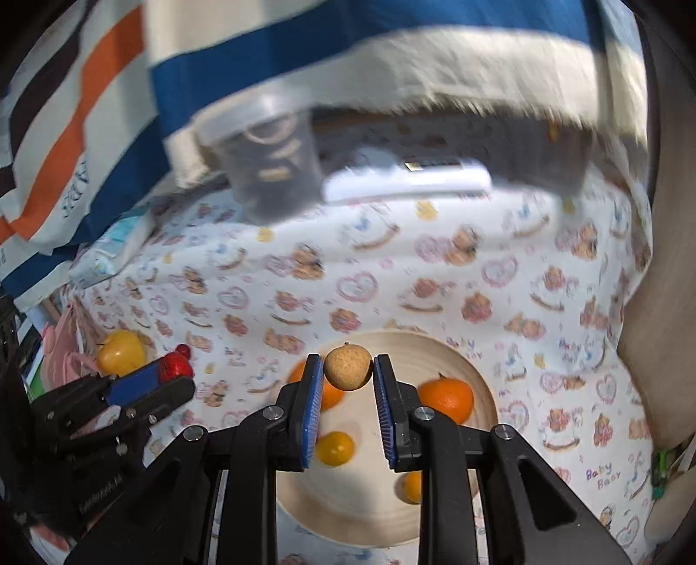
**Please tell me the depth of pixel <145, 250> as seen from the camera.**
29.1 centimeters

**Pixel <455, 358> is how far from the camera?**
22.0 centimeters

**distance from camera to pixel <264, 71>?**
18.6 centimeters

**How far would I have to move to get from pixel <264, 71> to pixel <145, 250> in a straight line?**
27.7 centimeters

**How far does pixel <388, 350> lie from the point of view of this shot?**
25.7 centimeters

